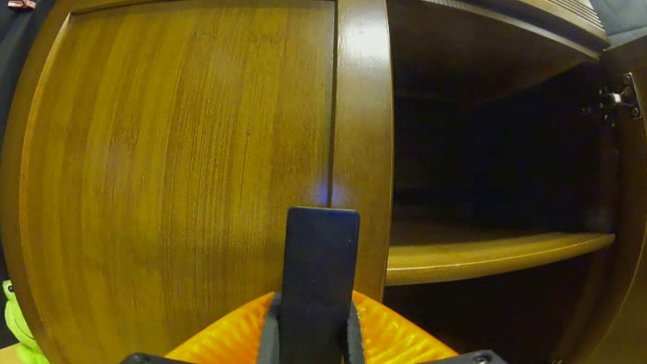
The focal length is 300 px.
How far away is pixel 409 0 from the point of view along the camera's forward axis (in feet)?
0.60

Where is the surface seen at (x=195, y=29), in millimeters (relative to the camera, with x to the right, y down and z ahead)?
(-82, -110, 154)

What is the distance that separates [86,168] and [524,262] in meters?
0.30

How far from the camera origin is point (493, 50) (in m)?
0.25

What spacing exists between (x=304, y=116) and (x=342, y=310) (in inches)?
4.50

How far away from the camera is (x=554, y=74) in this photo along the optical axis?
0.27m

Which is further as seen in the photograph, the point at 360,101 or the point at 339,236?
the point at 360,101

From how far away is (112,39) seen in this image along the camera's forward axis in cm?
14.5

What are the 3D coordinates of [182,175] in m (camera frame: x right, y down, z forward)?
(-0.078, -0.003, 0.152)

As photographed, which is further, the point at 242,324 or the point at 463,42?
the point at 463,42

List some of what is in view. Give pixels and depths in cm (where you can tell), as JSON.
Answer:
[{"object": "wooden shelf", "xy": [486, 253], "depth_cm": 19.7}, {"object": "green toy", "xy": [22, 336]}]

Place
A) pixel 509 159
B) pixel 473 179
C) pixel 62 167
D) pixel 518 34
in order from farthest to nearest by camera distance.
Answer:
pixel 473 179 → pixel 509 159 → pixel 518 34 → pixel 62 167

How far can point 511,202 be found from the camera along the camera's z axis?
40.0 cm

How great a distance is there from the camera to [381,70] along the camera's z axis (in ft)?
0.54

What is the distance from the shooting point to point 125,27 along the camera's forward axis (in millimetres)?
146

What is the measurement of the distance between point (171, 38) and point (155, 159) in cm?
9.0

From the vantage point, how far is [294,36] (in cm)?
16.0

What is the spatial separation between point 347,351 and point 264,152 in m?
0.12
